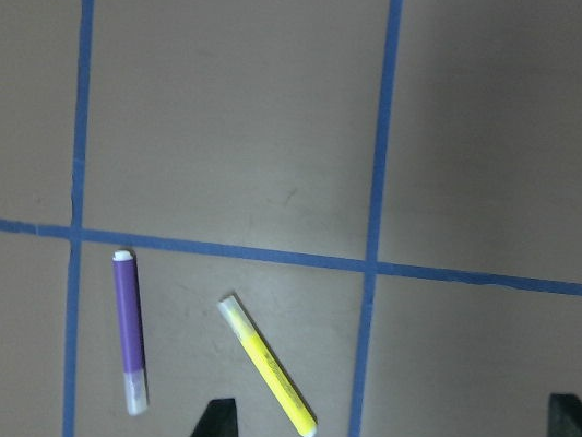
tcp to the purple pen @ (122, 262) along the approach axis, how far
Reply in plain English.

In the gripper's forward direction, the gap from the tips to the purple pen @ (122, 262) measures 9.7 inches.

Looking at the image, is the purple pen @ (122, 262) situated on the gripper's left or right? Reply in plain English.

The purple pen @ (122, 262) lies to the gripper's left.

